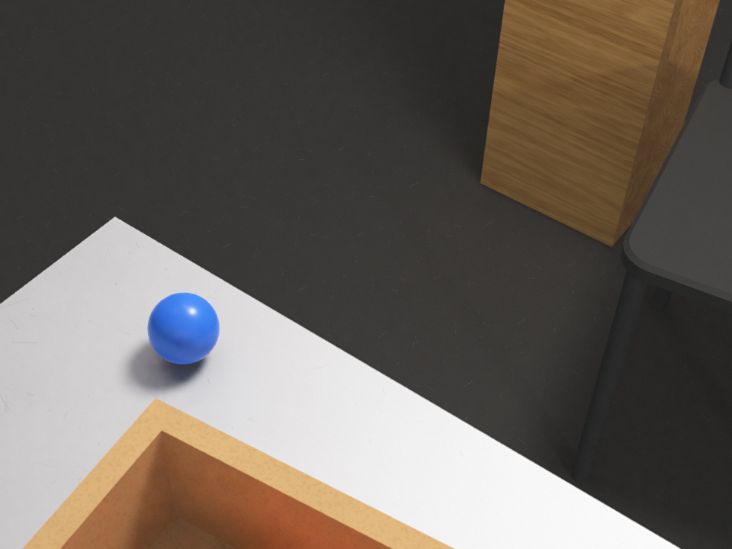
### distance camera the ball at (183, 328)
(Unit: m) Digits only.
0.624

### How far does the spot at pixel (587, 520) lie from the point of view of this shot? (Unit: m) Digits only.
0.589

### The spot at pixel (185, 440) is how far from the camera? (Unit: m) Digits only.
0.525

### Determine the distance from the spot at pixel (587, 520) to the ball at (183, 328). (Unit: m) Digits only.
0.234

